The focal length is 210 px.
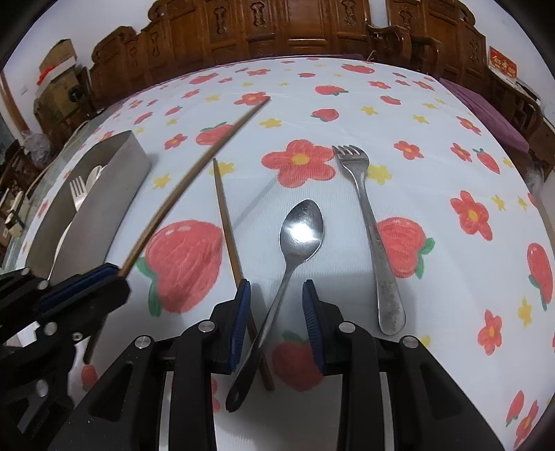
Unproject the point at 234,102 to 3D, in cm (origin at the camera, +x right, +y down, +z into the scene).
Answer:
(-6.6, -21.0, 29.0)

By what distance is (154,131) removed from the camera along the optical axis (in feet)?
0.950

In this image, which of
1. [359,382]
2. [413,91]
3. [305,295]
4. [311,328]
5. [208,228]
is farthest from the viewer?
[413,91]

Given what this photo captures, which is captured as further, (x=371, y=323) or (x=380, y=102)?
(x=380, y=102)

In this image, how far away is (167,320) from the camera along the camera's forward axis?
129mm

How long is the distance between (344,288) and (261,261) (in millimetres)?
59

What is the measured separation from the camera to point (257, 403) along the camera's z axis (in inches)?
3.80

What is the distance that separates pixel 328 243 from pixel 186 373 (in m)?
0.119

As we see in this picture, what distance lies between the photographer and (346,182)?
173mm

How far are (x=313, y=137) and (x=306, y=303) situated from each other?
0.574 feet

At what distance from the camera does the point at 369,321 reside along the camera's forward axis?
11.4 cm

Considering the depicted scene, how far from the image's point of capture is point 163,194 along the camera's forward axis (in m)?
0.196

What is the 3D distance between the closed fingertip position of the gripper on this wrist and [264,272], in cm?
1.8

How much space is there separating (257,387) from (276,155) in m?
0.195

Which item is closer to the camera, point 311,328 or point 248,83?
point 311,328

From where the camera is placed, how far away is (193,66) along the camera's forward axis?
934 millimetres

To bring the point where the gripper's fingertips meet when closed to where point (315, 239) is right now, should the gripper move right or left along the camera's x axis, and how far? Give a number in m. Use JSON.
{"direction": "right", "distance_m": 0.025}

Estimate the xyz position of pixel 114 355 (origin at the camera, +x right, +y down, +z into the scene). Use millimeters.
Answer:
(-132, 99, 115)

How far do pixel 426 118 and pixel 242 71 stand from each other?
16.28 inches

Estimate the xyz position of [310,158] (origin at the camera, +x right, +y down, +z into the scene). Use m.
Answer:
(0.032, -0.072, 0.194)

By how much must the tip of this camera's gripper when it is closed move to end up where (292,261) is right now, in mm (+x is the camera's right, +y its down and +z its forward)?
(9, -18, 11)

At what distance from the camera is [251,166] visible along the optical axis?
19.7 centimetres

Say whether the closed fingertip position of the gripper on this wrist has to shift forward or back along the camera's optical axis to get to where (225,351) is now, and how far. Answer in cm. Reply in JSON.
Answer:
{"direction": "back", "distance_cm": 6.1}

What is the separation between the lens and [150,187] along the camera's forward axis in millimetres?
207

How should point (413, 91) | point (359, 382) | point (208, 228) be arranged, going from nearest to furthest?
point (359, 382) → point (208, 228) → point (413, 91)

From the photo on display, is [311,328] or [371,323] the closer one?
[311,328]

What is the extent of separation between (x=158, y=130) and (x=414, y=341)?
0.400m
